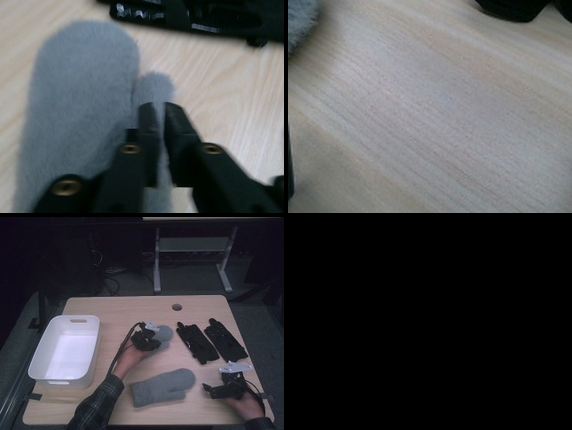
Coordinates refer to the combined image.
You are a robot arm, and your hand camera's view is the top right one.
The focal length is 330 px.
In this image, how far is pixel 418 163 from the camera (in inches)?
3.97

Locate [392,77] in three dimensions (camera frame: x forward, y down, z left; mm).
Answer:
(115, -10, 13)

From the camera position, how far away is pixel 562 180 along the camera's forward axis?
0.100 m

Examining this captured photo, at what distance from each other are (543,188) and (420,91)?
0.162 ft

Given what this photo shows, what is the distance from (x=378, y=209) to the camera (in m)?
0.095

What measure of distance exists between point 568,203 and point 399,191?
50 millimetres

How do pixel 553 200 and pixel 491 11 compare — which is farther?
pixel 491 11

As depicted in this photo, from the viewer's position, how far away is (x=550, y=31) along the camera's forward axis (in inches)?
4.94

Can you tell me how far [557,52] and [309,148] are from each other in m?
0.093

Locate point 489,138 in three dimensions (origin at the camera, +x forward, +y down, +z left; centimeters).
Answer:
(10.5, 1.0, -1.9)

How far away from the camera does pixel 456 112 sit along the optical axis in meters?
0.109

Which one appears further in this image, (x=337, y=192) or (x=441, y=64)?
(x=441, y=64)

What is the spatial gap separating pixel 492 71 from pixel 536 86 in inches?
0.62

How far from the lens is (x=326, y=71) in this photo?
0.377 feet

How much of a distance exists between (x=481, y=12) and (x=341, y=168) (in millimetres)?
79

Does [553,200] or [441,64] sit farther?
[441,64]

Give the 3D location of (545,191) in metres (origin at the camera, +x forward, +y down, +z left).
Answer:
(0.098, 0.025, -0.034)

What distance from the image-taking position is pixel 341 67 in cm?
11.6

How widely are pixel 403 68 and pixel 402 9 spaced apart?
28 millimetres

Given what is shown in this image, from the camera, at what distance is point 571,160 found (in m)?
0.103

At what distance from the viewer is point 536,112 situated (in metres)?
0.110
